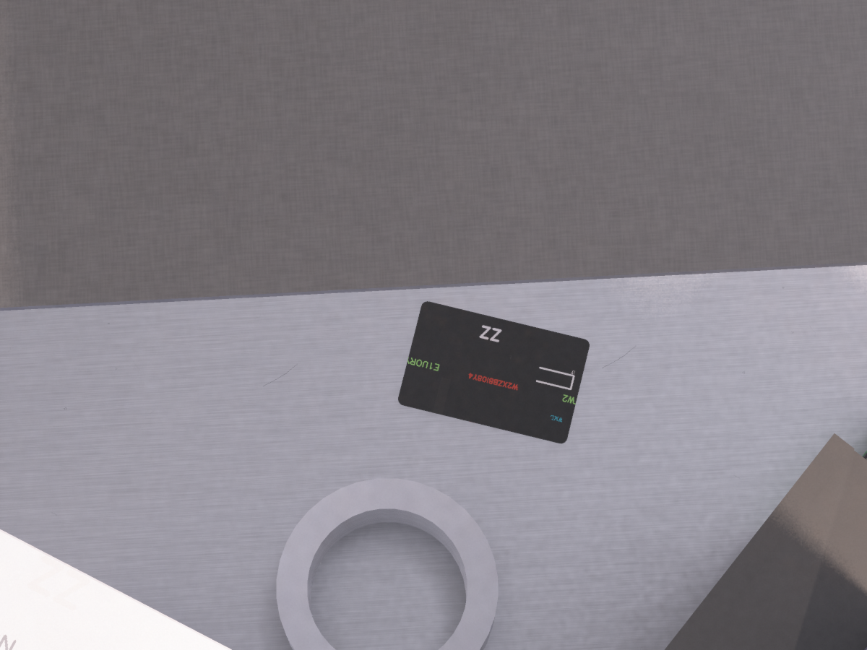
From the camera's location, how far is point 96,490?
154.2cm

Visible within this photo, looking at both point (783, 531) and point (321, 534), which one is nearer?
point (783, 531)

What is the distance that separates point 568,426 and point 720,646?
32.3 centimetres

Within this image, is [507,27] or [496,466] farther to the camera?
[507,27]

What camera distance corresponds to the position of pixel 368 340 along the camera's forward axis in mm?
1558

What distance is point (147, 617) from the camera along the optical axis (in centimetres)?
125.2

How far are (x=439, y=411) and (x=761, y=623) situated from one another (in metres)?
0.343

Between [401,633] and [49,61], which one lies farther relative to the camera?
[49,61]

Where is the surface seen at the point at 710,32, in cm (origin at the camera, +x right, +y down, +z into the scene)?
(22.3, -23.5, 252.6)

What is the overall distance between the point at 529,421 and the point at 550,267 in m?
0.944

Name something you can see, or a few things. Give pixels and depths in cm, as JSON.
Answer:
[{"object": "card", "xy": [493, 372], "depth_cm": 155.4}]

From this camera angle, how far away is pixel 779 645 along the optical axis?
1238 mm

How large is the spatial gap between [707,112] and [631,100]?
6.1 cm

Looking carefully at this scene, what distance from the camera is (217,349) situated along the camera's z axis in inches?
61.28

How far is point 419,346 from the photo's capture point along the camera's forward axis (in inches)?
61.27

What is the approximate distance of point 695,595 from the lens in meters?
1.533

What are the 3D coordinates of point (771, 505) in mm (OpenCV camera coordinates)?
(166, 89, 1542)

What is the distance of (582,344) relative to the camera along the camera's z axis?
5.107 ft
